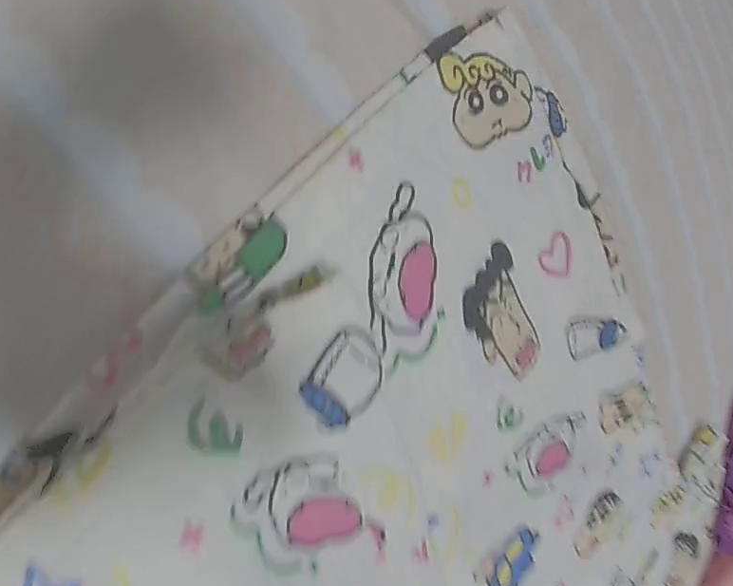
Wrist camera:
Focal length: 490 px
**Estimate depth: point [535, 498]. In cm, please.**
26.2 centimetres

**Estimate depth: point [99, 579]. In cm, please.**
10.3 centimetres

**Estimate depth: point [592, 251]. In cm, please.**
27.8 centimetres

